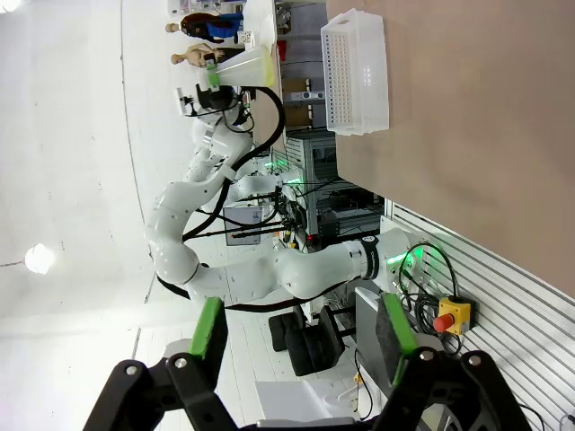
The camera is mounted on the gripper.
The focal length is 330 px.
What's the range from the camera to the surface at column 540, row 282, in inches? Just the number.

18.8

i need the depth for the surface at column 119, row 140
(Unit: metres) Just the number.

3.335

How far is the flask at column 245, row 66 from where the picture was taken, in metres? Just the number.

0.685

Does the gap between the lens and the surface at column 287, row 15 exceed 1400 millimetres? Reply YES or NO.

YES

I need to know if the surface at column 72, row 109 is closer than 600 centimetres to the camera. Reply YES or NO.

YES

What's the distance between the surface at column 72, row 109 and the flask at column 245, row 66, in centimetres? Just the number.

351.1

